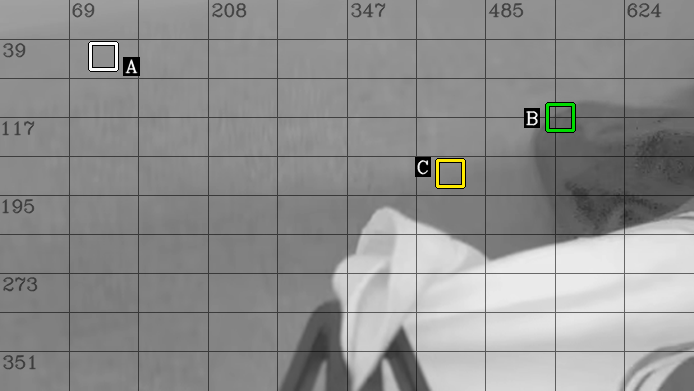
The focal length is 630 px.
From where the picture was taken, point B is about 331 millimetres away.
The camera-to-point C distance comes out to 326 millimetres.
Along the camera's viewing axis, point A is 363 millimetres out.
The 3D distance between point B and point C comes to 67 millimetres.
